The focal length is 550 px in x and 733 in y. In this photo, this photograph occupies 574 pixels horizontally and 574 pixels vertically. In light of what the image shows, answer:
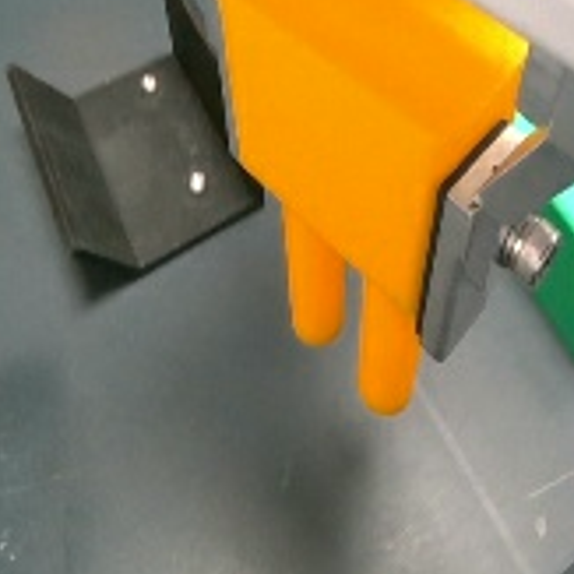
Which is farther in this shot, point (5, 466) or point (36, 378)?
point (36, 378)

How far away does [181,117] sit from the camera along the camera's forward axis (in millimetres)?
354

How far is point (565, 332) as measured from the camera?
0.275 m

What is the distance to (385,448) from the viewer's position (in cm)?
25.8

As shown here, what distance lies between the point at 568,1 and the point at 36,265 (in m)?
0.304

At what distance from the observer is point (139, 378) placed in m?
0.280

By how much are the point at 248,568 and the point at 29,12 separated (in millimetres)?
348

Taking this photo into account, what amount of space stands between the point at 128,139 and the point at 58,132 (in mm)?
40

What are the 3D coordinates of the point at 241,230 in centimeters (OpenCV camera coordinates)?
(-2.6, -2.4, 32.1)

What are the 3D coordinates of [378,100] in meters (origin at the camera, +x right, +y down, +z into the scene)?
(0.018, -0.028, 0.110)

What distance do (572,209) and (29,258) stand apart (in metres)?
0.287

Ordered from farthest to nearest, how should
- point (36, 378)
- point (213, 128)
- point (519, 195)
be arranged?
point (213, 128) > point (36, 378) > point (519, 195)

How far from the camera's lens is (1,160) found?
351 millimetres

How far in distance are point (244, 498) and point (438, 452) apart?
0.093 metres

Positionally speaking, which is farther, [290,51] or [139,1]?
[139,1]

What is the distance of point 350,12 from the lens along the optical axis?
12.0 cm

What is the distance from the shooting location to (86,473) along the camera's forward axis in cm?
25.8

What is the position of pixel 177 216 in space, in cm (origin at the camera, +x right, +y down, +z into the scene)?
(-6.1, -3.0, 31.8)

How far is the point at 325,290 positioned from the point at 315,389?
0.303 feet

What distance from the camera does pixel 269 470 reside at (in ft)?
0.839

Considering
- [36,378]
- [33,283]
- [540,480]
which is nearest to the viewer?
[540,480]

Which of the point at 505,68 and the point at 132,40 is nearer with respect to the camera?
the point at 505,68

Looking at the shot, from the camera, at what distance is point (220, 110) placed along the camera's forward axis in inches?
12.89
